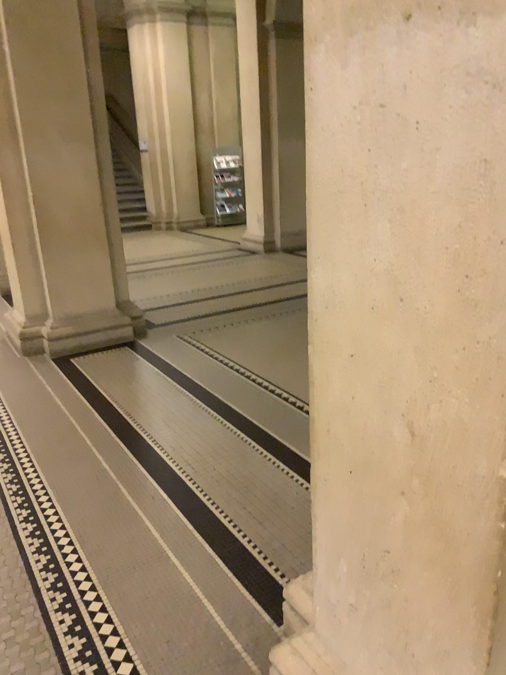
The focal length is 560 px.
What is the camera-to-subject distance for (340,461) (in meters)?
1.29

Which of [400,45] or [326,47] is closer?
[400,45]

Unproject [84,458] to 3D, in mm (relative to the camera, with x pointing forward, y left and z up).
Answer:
(3049, 911, -699)

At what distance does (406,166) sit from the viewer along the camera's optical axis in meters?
0.94

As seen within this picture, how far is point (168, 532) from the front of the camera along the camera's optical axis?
240 centimetres

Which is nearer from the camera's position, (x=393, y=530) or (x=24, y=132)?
(x=393, y=530)

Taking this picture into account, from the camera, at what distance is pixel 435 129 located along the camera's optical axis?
87 cm

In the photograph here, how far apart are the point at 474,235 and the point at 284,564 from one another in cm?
170

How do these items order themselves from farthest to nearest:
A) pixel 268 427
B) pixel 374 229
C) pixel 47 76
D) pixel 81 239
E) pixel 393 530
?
pixel 81 239, pixel 47 76, pixel 268 427, pixel 393 530, pixel 374 229

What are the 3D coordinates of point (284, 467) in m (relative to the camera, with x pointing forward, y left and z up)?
(2.87, -0.17, -0.70)

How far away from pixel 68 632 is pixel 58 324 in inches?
123

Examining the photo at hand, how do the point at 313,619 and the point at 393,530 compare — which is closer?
the point at 393,530

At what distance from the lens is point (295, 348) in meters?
4.41

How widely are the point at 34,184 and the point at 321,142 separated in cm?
382

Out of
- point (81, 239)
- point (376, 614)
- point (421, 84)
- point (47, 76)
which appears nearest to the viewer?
point (421, 84)

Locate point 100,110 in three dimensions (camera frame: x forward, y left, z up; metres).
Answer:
(4.53, 1.23, 1.77)

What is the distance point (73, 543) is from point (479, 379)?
201cm

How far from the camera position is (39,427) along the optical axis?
3.44 metres

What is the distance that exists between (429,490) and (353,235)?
19.9 inches

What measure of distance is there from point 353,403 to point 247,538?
1.37 meters

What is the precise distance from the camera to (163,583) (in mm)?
2121

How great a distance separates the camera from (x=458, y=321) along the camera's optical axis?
3.00ft

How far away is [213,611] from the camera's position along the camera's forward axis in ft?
6.49
